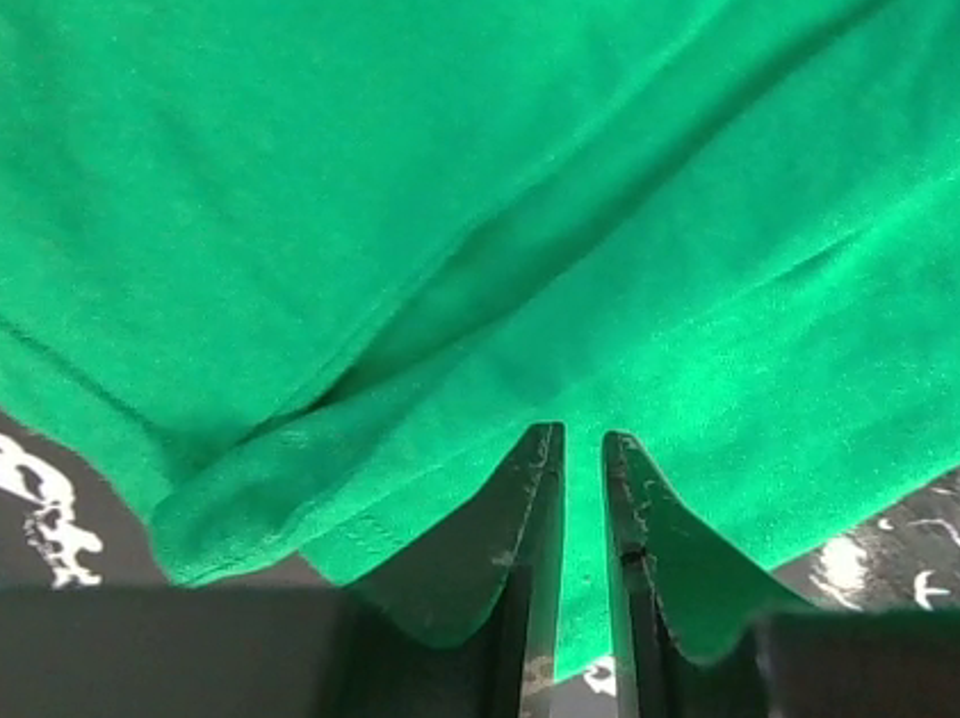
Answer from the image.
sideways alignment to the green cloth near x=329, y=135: Left 43 millimetres
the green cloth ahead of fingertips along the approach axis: 41 millimetres
